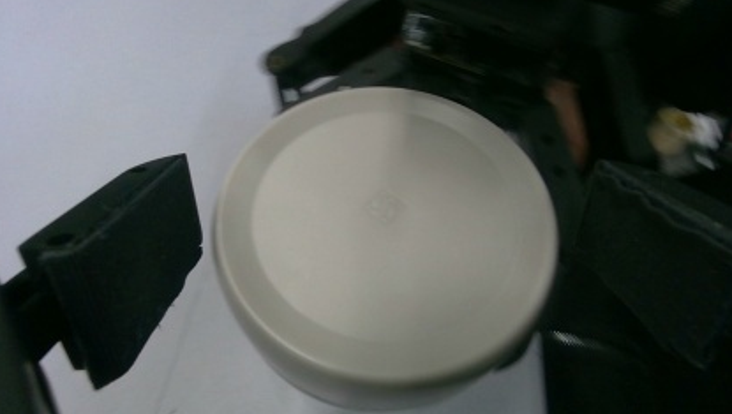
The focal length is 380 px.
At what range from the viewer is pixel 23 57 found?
31.0 centimetres

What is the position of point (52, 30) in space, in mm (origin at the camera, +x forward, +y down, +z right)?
(328, -154, -274)

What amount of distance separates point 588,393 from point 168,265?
222 mm

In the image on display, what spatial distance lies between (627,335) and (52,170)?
376mm

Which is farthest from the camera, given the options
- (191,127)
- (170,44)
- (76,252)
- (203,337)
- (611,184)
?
(170,44)

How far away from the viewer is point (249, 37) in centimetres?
33.7

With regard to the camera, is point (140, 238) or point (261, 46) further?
point (261, 46)

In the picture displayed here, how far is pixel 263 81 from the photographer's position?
1.014 ft

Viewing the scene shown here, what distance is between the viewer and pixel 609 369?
0.680 feet

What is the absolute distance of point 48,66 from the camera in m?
0.307

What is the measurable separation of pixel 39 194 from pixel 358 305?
268mm

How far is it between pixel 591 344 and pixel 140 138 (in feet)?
1.058

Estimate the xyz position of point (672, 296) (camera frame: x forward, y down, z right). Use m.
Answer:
(0.067, 0.016, 0.054)

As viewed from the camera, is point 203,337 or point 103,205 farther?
point 203,337

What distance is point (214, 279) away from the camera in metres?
0.226

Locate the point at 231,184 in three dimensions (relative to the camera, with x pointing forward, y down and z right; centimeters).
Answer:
(9.3, -0.6, -3.3)

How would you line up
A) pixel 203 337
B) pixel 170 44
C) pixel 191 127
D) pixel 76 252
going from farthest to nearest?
pixel 170 44, pixel 191 127, pixel 203 337, pixel 76 252

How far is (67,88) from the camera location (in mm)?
295

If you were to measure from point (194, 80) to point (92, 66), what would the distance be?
3.42 inches

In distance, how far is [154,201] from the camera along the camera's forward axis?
71mm

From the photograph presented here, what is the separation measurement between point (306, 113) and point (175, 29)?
299 mm

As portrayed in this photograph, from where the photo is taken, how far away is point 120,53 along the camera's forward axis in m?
0.317

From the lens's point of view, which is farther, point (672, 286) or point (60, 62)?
point (60, 62)
